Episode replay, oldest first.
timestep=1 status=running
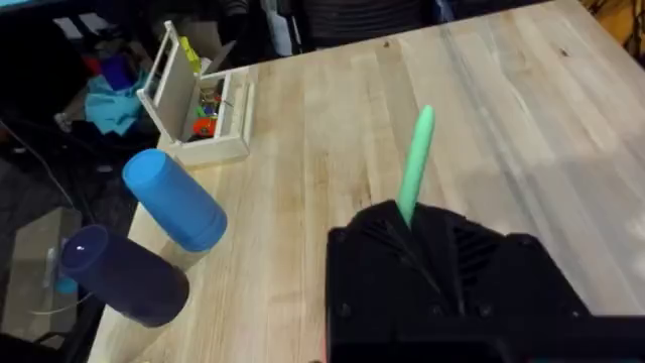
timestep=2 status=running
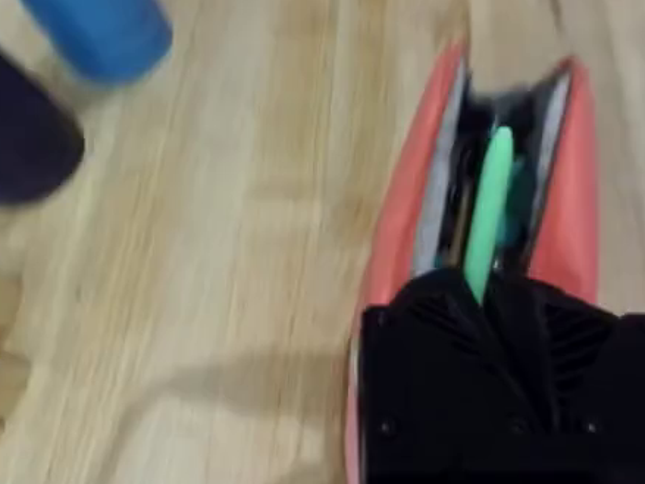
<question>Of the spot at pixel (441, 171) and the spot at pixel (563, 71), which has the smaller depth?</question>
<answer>The spot at pixel (441, 171).</answer>
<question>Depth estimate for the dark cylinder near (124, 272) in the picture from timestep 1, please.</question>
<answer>Approximately 38.1 cm.</answer>
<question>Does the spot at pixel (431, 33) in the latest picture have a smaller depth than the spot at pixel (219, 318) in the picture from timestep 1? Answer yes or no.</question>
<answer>Yes.</answer>
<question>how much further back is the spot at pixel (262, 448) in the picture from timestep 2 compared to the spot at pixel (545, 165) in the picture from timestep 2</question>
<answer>Approximately 4.0 cm.</answer>
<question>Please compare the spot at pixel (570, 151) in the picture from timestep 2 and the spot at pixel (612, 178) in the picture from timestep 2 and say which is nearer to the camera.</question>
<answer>The spot at pixel (570, 151) in the picture from timestep 2.</answer>
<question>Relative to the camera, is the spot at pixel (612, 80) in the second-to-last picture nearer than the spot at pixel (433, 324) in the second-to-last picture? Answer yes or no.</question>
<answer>No.</answer>
